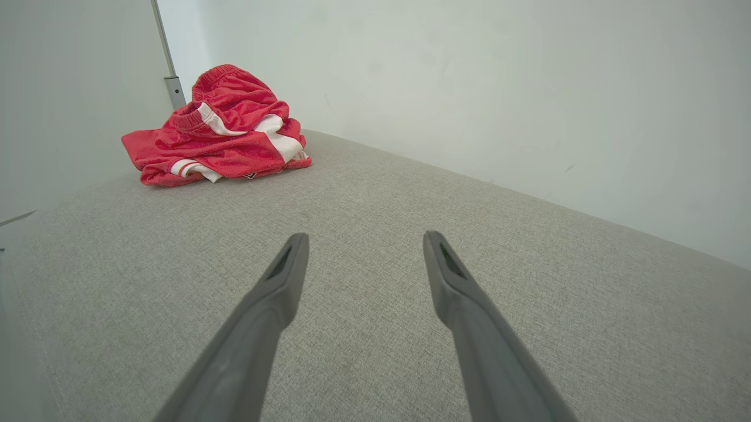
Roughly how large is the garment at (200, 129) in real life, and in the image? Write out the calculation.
Actual size ~ 22.8 cm
Opposite edges: (123, 145), (288, 111)
Size in pixels = sqrt((288 - 123)**2 + (145 - 111)**2) = 168 px
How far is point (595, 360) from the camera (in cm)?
18.1
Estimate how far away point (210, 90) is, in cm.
40.3
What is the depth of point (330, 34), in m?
0.67
